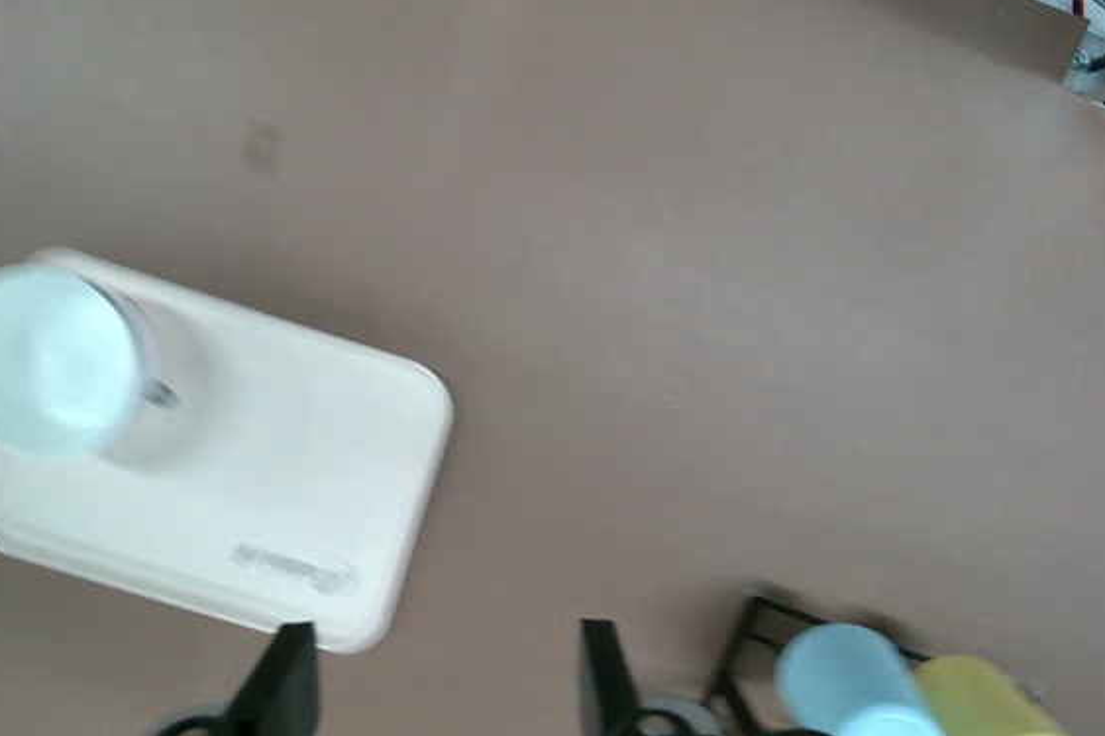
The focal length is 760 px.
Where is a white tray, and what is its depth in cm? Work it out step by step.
Pixel: (262, 507)
Endpoints: (161, 599), (252, 310)
Span in the image = √((252 - 161)² + (599 - 310)²) = 303 px
Actual span ≈ 22.2 cm
Depth = focal length × actual span / span in the image = 760 × 22.2 / 303 = 55.7 cm
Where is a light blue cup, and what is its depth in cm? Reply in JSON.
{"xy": [846, 683], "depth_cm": 43.7}
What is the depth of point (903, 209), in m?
0.52
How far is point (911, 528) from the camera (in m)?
0.55
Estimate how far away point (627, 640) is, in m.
0.56
